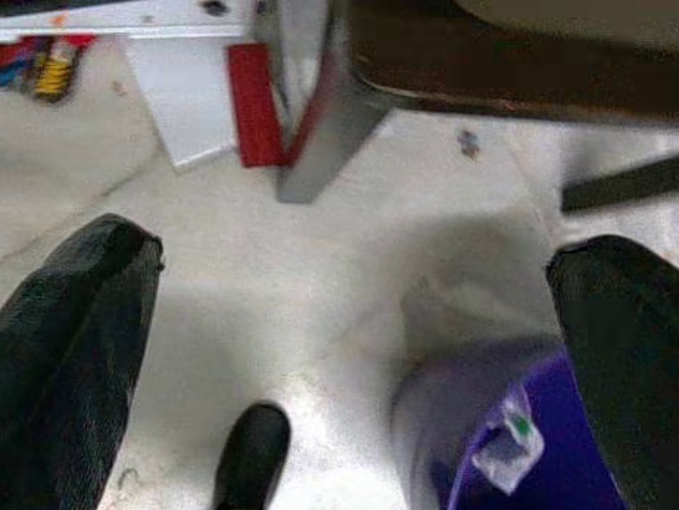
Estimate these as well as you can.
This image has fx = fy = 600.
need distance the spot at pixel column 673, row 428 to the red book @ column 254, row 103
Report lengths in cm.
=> About 63.4 centimetres
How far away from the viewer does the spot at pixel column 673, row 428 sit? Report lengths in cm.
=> About 7.5 centimetres
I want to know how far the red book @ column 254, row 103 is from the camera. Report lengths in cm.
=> About 66.3 centimetres
